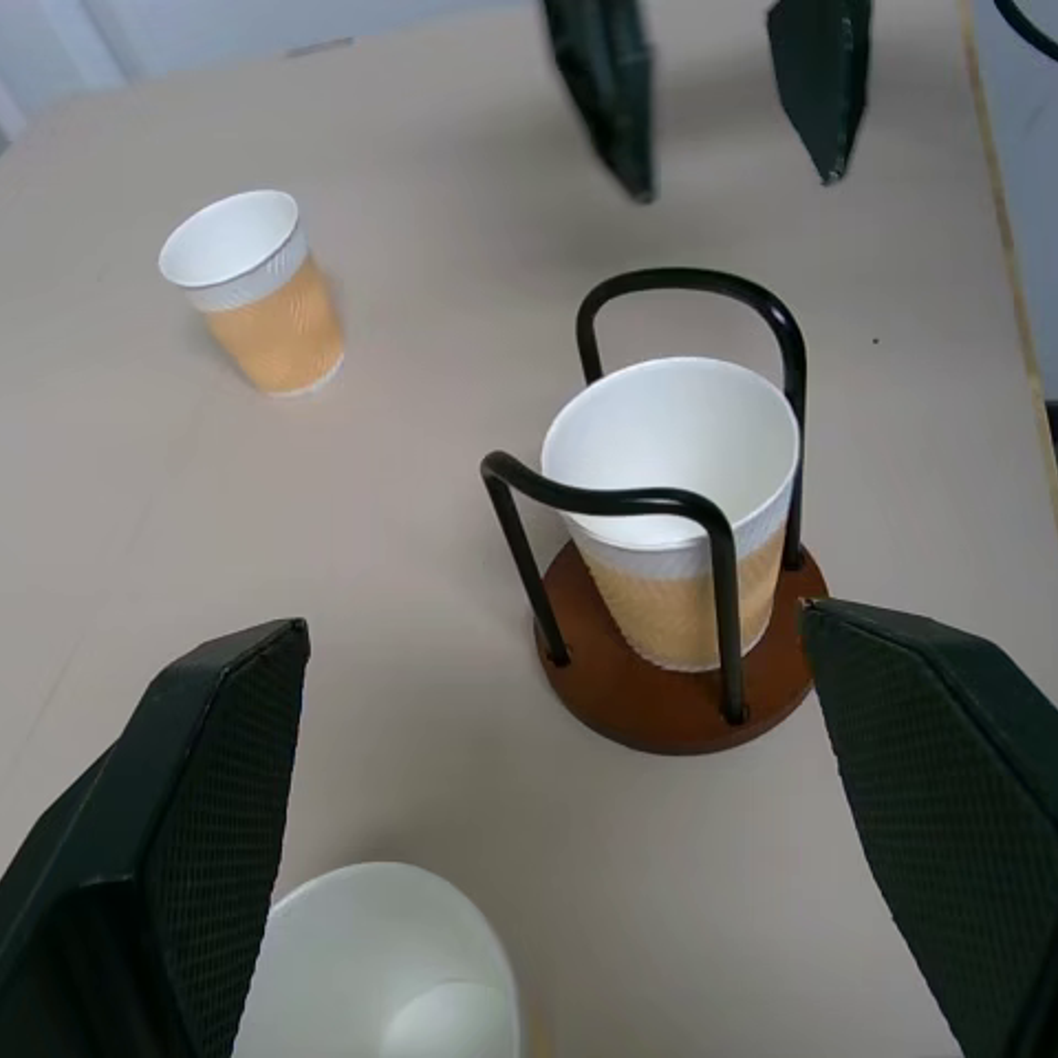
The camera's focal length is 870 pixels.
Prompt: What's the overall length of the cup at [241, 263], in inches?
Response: I'd put the cup at [241, 263] at 3.8in.

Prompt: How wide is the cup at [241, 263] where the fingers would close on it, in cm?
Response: 5.6cm, roughly.

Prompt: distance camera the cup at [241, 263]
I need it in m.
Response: About 0.414m.

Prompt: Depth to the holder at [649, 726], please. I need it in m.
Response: Roughly 0.280m from the viewpoint.

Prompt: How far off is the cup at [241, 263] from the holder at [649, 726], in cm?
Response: I'd say 28.5cm.

